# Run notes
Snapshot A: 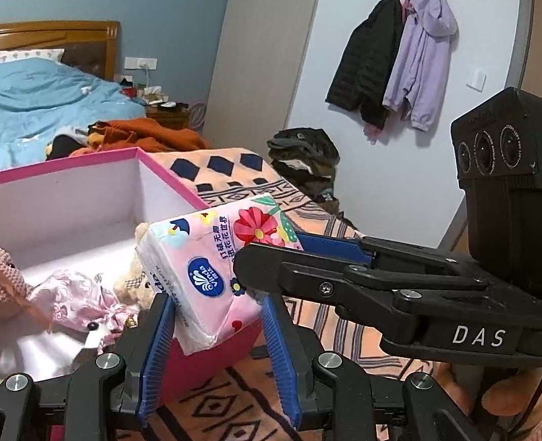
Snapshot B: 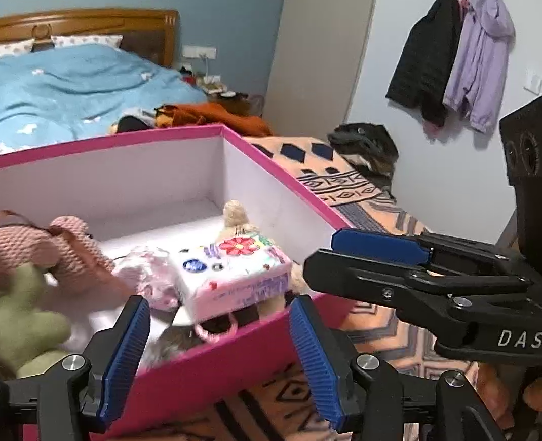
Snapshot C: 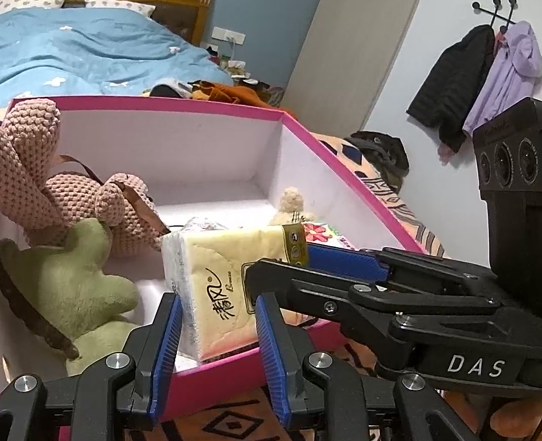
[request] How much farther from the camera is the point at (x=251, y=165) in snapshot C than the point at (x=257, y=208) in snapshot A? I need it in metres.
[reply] 0.235 m.
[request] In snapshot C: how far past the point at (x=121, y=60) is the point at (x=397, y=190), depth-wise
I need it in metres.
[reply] 0.529 m.
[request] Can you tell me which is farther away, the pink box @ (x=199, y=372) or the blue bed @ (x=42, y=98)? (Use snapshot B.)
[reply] The blue bed.
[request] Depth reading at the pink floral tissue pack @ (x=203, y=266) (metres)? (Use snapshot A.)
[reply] 0.119 m.
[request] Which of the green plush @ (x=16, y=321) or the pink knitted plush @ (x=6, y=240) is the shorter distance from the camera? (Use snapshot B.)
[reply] The green plush.
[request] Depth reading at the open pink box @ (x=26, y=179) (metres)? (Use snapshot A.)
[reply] 0.241 m.
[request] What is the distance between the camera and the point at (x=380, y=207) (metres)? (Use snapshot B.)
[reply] 0.518 m.
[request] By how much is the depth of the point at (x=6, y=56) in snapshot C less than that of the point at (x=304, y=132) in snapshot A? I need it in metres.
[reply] 0.873 m.
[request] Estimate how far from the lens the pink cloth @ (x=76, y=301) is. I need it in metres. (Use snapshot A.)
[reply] 0.215 m.
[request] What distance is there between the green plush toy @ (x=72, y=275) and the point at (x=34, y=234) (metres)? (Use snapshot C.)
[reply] 0.038 m.
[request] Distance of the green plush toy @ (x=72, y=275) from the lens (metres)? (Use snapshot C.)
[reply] 0.134 m.
